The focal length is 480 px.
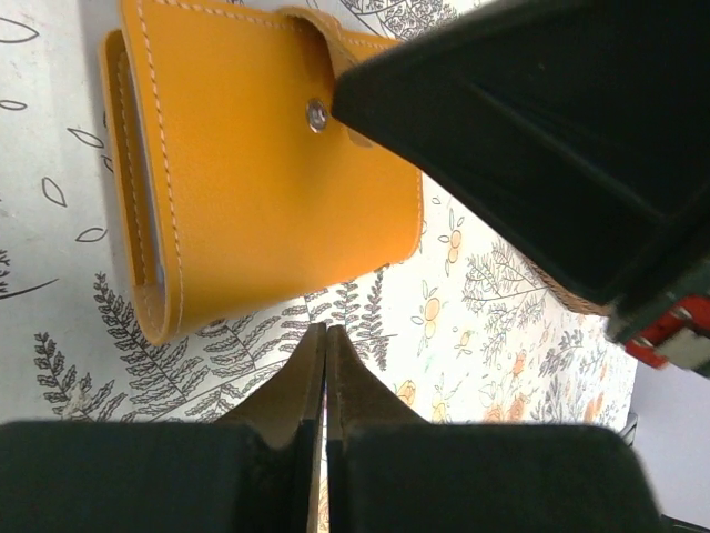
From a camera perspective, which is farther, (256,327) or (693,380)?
(693,380)

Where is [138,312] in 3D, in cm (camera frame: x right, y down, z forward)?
(-5.3, 1.1, 11.4)

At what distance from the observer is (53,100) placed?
9.7cm

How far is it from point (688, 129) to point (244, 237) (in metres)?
0.092

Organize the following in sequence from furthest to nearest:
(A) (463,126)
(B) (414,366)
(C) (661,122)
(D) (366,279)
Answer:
(B) (414,366), (D) (366,279), (A) (463,126), (C) (661,122)

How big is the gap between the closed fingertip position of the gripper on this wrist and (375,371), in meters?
0.060

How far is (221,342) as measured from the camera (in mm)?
139

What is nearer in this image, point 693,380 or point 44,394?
point 44,394

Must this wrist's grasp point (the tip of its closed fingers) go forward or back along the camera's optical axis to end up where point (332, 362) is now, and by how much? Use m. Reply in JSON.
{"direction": "back", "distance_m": 0.042}

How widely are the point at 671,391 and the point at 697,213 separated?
2.489ft

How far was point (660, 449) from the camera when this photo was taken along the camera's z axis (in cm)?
71.5

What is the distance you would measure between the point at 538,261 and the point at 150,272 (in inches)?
3.55

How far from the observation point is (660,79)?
82mm

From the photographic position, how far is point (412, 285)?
0.212m

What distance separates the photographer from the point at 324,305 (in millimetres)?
171

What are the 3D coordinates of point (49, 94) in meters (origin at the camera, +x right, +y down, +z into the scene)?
(-0.064, -0.036, 0.097)

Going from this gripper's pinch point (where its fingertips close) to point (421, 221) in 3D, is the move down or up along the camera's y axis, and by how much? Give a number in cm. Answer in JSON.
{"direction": "up", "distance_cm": 3.6}

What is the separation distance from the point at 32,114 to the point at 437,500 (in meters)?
0.107

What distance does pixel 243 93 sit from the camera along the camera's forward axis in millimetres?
111

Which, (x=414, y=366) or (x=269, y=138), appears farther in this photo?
(x=414, y=366)

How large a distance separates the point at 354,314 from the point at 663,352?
0.111 metres

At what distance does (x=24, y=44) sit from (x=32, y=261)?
4.4 centimetres

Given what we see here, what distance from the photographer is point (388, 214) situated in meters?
0.157

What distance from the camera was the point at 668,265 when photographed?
0.288 ft

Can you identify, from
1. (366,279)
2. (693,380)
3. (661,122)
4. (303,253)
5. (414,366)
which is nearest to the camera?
(661,122)

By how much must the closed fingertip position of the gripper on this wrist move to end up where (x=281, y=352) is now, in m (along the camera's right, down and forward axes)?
(-0.016, 0.008, 0.009)

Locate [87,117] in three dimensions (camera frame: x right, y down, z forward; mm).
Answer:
(-59, -33, 103)
